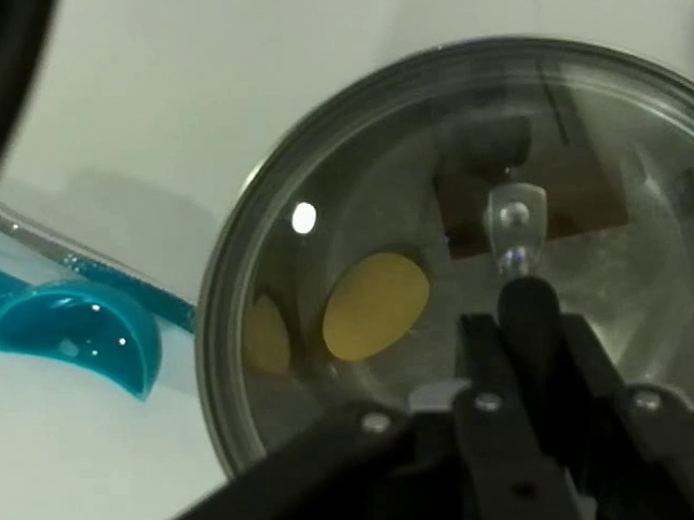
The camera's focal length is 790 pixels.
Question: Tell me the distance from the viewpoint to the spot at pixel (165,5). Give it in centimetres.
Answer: The depth is 31.5 cm.

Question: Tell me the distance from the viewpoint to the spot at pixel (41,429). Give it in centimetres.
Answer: The depth is 36.8 cm.

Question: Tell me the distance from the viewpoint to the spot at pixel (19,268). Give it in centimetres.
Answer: The depth is 34.6 cm.

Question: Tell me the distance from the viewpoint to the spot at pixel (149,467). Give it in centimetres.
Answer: The depth is 36.4 cm.

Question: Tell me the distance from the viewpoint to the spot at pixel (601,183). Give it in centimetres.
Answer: The depth is 21.5 cm.

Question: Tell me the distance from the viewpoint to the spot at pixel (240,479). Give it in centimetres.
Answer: The depth is 10.6 cm.

